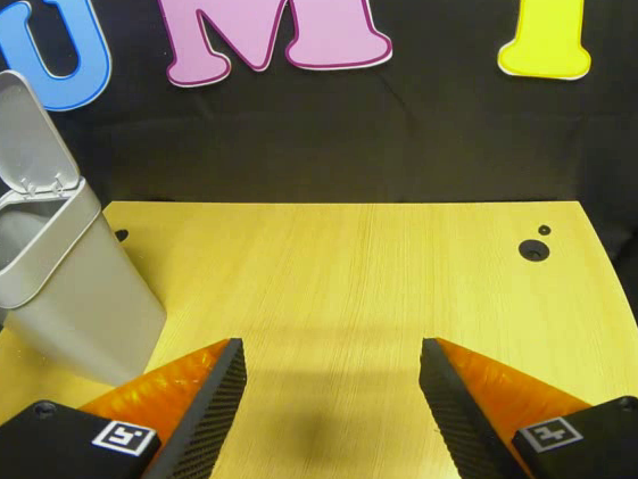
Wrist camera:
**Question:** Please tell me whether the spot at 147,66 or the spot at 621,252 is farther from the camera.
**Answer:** spot at 621,252

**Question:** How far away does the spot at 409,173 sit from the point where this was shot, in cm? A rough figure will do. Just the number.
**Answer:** 64

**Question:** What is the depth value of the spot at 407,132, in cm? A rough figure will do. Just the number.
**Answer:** 56

